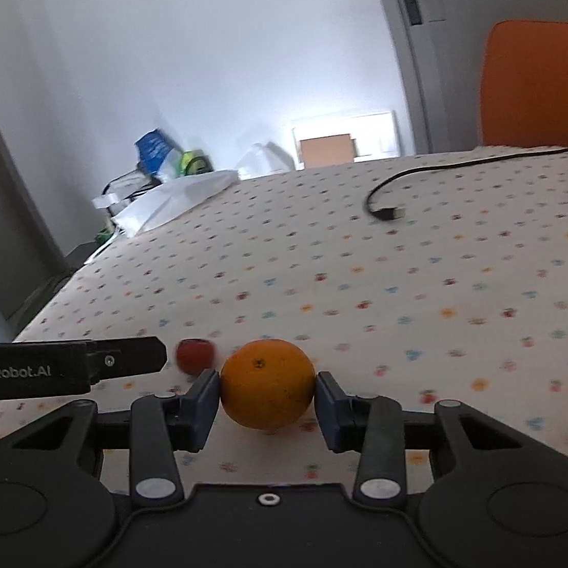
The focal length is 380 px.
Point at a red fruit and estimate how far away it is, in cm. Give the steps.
Position in the image: (194, 354)
Opposite edges: (175, 357), (215, 357)
Size in the image = 215 − 175 = 40 px
Actual size ≈ 2.4 cm
Depth = focal length × actual size / size in the image = 380 × 2.4 / 40 = 22.8 cm
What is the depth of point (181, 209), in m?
0.455
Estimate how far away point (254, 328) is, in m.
0.245
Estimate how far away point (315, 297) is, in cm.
25.3
